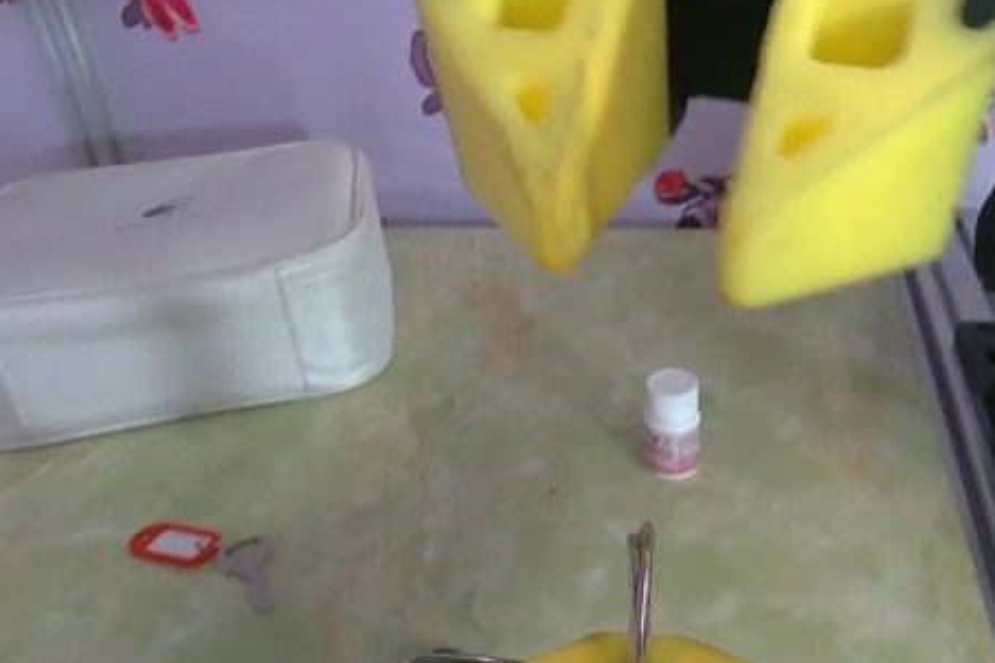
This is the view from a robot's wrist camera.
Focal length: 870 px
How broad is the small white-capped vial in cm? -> 2.7
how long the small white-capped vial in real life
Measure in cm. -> 5.5
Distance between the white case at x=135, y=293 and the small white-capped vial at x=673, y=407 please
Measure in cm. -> 29.9
